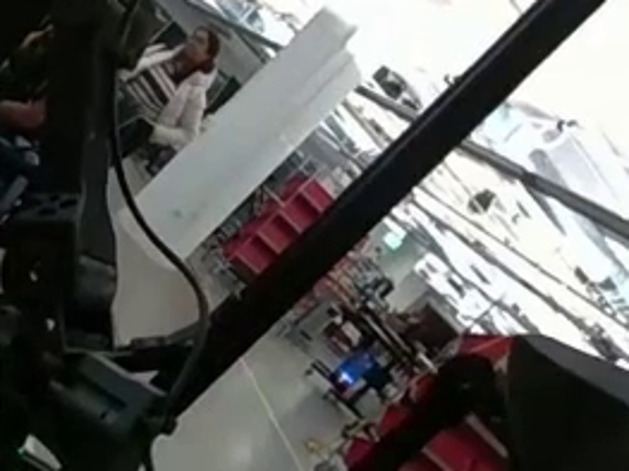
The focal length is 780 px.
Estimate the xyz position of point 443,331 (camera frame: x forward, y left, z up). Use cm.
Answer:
(544.7, -84.5, -64.8)

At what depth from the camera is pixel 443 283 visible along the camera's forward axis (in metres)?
5.522

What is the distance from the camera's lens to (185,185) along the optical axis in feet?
16.894

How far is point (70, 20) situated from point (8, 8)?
0.060 metres

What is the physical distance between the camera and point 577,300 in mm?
5120

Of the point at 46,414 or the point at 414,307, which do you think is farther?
the point at 414,307

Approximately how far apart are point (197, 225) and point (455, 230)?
5.752 feet

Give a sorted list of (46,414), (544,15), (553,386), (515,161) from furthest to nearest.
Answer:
(515,161)
(544,15)
(46,414)
(553,386)

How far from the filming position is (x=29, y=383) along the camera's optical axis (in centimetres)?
45.9

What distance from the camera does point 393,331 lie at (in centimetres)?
552.3

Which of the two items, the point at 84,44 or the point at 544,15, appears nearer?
the point at 84,44

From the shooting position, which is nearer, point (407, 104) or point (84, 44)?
point (84, 44)

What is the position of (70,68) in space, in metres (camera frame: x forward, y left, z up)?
(0.508, 0.166, 0.114)

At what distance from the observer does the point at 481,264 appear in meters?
5.451

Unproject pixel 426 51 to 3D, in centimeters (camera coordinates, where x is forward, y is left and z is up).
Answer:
(528.9, -71.4, 121.4)

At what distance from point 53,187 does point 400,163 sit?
32.5 centimetres

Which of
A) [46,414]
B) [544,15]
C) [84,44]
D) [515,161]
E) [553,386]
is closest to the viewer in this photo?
[553,386]

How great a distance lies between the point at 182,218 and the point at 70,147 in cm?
475.4

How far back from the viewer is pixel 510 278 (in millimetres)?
5354

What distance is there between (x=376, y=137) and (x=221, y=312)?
483.5 cm

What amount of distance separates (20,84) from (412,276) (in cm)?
404.4

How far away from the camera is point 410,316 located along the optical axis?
18.173 feet

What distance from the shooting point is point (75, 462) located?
0.454 meters
